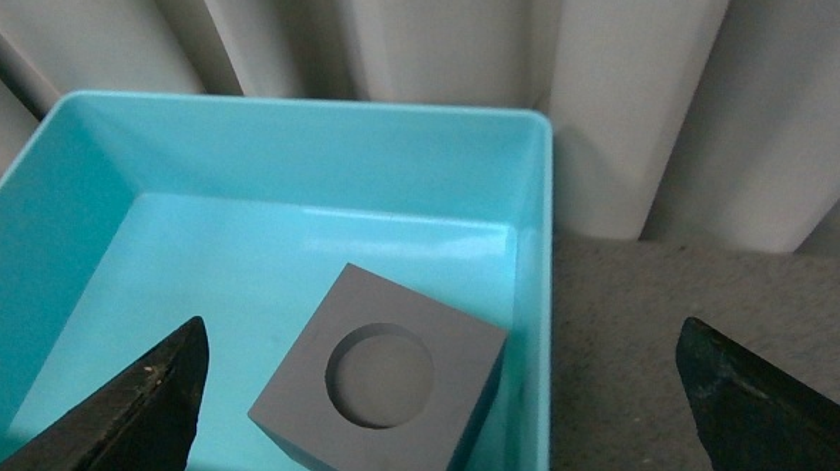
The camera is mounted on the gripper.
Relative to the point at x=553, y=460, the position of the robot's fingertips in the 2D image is higher.
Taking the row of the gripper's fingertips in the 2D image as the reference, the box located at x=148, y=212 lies above it.
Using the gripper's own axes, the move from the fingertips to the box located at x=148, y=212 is 194 mm to the left, 157 mm down and 305 mm forward.
